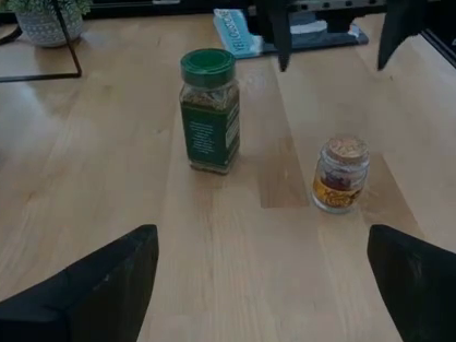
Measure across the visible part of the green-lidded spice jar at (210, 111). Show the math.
Actual size ≈ 10.7 cm
Endpoints: (210, 49), (210, 171)
Apparent size = 171 - 49 = 122 px
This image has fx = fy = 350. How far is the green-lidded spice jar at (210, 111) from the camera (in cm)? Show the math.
Depth = focal length * actual size / apparent size = 350 * 10.7 / 122 = 30.7 cm
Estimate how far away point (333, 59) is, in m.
0.50
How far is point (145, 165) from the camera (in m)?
0.35
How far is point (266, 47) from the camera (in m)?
0.52
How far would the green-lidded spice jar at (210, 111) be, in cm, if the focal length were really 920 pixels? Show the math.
Depth = focal length * actual size / apparent size = 920 * 10.7 / 122 = 80.7 cm
